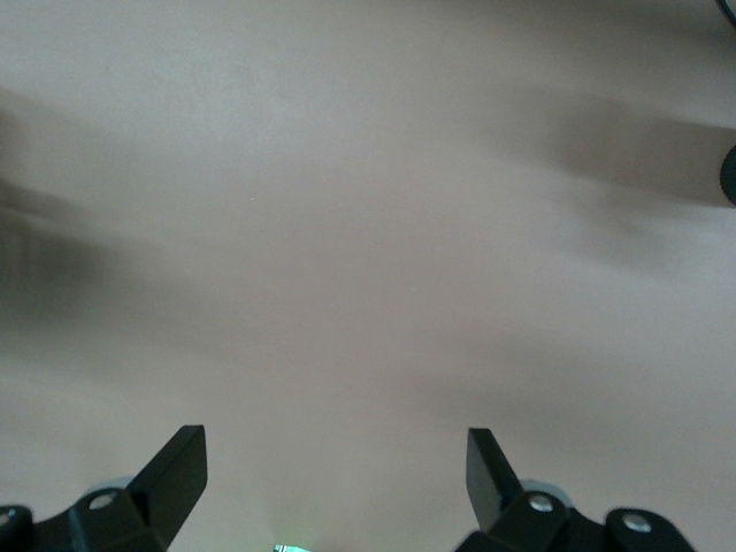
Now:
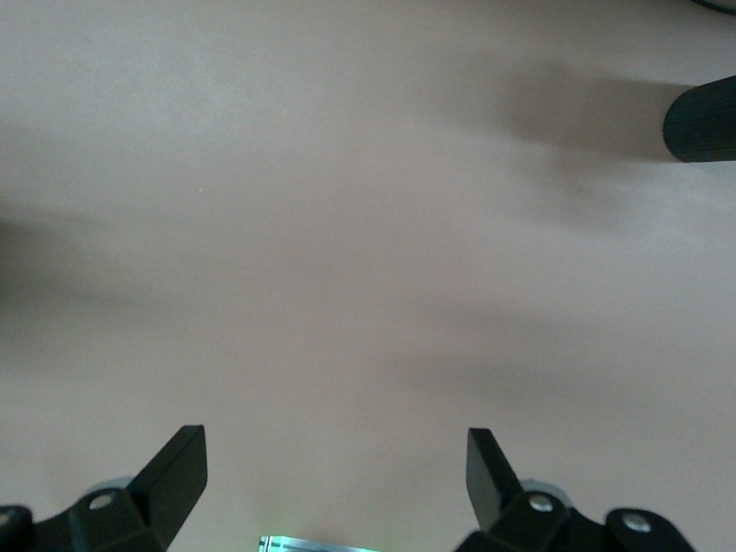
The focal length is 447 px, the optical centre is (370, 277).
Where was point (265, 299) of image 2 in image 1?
[304, 310]
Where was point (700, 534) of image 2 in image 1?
out of view
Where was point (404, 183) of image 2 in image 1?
[451, 208]
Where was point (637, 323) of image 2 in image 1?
[679, 369]
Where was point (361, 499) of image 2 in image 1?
[379, 520]
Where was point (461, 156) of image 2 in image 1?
[511, 186]
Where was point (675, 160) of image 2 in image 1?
[731, 206]
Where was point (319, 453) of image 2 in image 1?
[341, 468]
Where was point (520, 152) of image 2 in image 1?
[570, 186]
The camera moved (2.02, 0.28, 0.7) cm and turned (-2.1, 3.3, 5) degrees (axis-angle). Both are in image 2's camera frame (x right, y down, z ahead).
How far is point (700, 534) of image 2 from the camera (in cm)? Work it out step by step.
In image 1: out of view, so can't triangulate
Depth by eye ≈ 71.1 cm
